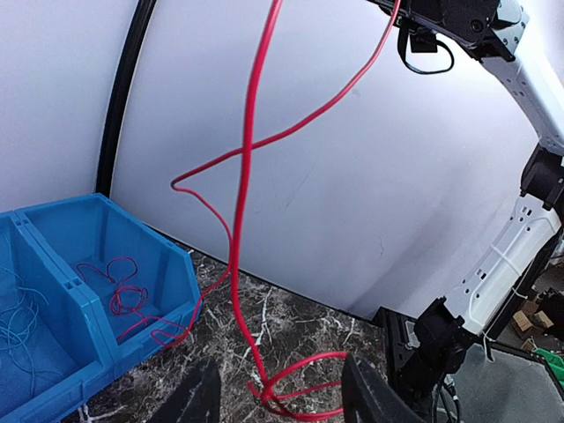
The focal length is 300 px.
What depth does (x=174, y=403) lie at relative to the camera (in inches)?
2.67

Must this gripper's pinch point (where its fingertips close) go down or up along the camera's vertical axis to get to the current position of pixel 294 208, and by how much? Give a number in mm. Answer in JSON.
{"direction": "up", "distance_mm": 63}

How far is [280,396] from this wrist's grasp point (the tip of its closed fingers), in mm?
298

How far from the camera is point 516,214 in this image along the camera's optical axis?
1.022ft

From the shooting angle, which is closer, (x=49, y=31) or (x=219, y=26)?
(x=49, y=31)

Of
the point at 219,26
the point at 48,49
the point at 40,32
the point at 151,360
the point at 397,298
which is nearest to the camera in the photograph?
the point at 151,360

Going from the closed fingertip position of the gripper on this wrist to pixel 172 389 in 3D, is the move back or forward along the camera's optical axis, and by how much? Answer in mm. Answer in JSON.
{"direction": "back", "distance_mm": 19}

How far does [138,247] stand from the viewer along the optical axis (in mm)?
392

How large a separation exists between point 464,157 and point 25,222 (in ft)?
2.332

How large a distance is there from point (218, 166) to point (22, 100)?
16.46 inches

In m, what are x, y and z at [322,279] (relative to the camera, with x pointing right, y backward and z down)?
(0.102, -0.627, 0.142)

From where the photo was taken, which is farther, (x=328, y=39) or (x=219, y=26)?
(x=219, y=26)

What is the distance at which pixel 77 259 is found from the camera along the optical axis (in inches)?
16.29

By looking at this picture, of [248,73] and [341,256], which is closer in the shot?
[248,73]

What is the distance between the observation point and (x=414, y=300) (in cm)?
59.4

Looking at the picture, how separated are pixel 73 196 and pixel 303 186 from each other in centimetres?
53.3

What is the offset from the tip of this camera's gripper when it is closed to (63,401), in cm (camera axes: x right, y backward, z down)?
(-19.1, -9.4, 11.4)

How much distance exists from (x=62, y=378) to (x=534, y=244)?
22.82 inches

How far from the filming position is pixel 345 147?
21.39 inches

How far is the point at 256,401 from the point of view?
1.037 feet

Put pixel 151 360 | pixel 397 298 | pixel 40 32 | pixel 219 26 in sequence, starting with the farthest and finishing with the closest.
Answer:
pixel 397 298 > pixel 219 26 > pixel 40 32 > pixel 151 360

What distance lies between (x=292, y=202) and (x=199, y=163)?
0.211 meters

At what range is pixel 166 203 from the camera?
2.193 ft

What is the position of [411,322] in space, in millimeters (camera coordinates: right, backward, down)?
(295, -576, 236)

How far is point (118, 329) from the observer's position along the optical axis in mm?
337

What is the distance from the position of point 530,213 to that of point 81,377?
1.765ft

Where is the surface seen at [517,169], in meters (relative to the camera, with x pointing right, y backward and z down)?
(0.487, -0.466, -0.087)
